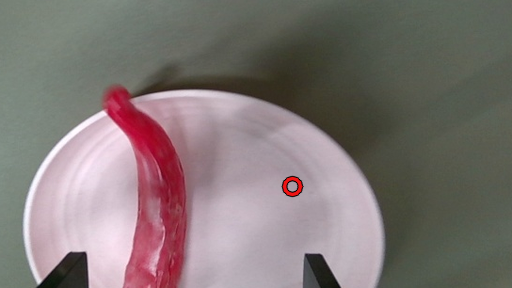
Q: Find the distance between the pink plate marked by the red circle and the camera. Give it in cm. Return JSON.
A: {"estimate_cm": 19.9}
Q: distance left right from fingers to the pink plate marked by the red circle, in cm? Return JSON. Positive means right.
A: {"right_cm": 4.9}
